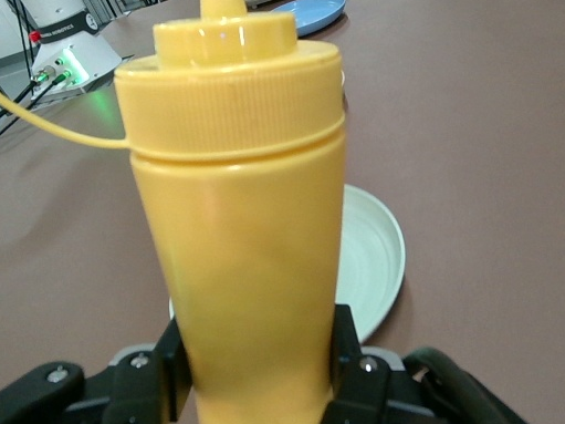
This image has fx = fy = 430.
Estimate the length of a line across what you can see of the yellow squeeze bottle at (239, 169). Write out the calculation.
True span ≈ 4.9 cm
Edges: (135, 175), (343, 164)
Span in pixels = √((343 - 135)² + (175 - 164)²) = 208 px
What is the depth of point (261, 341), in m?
0.113
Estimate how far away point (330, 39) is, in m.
0.791
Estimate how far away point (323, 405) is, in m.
0.131
